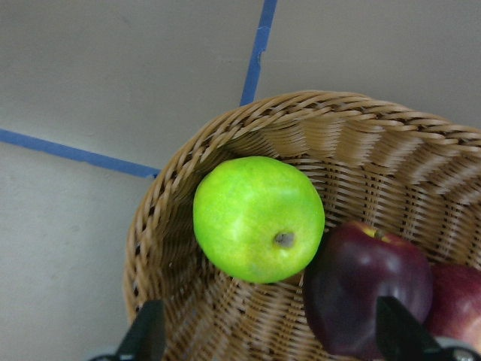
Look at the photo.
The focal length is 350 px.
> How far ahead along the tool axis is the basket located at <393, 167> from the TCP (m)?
0.101 metres
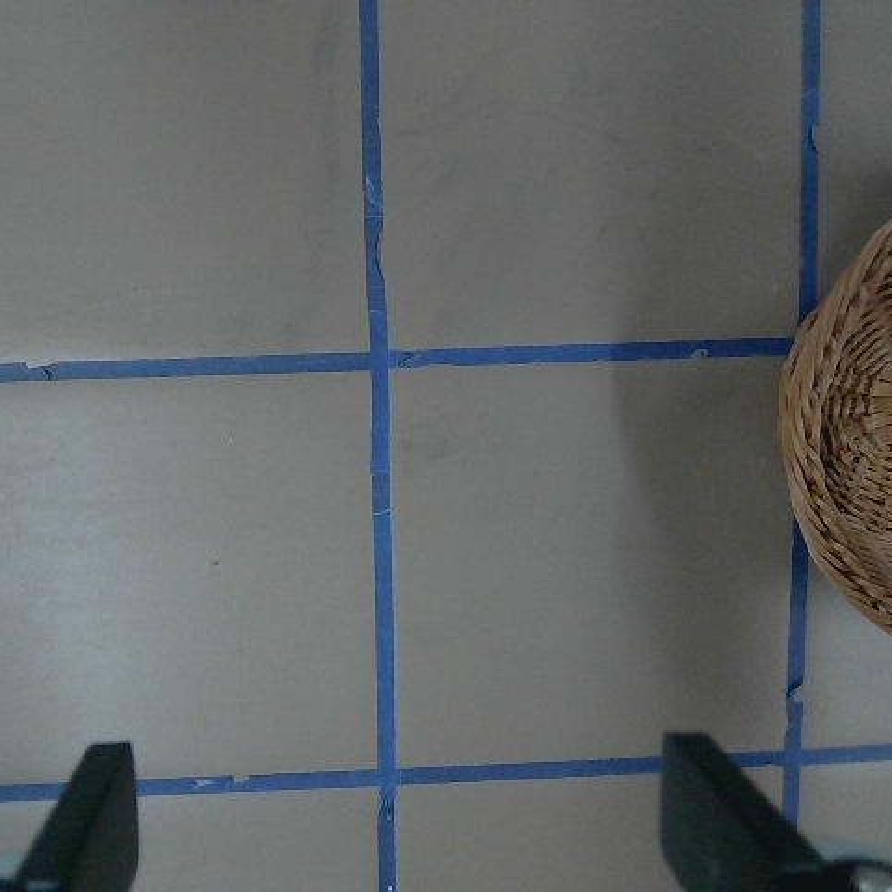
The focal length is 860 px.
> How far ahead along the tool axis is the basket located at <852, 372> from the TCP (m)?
0.308 metres
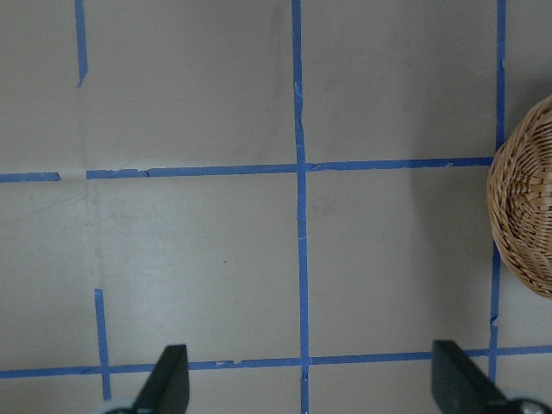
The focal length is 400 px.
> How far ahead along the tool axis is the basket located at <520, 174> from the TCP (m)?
0.308 metres
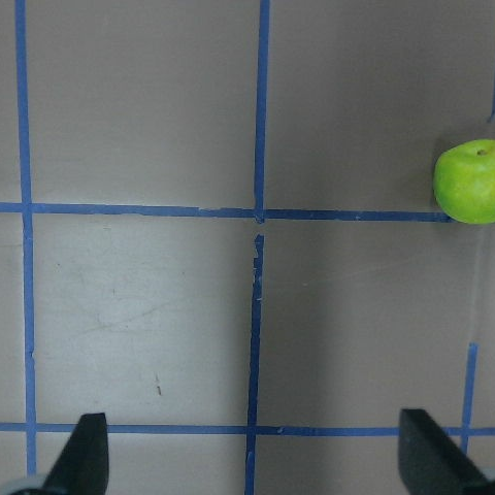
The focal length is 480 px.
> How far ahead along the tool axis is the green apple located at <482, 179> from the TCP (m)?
0.282 metres
